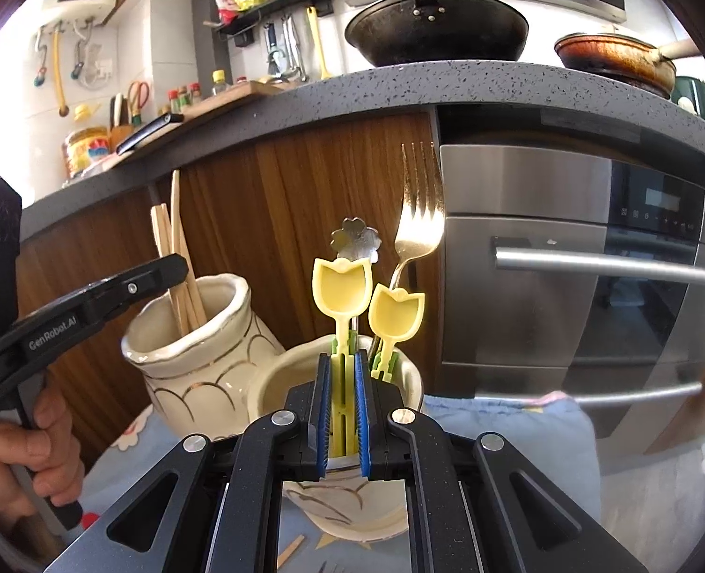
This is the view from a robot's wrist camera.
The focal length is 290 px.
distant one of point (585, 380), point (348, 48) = Point (348, 48).
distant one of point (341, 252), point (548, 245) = Point (548, 245).
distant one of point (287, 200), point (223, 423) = Point (287, 200).
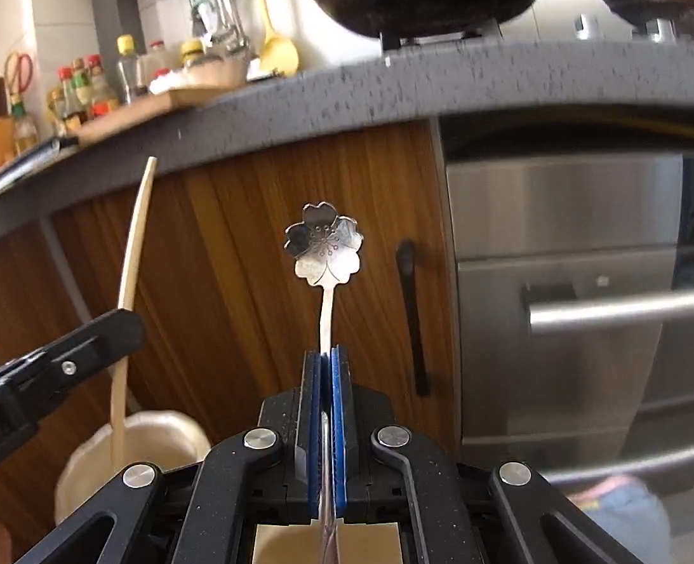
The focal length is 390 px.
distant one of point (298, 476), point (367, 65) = Point (367, 65).
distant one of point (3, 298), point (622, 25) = Point (622, 25).
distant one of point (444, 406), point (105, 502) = Point (444, 406).
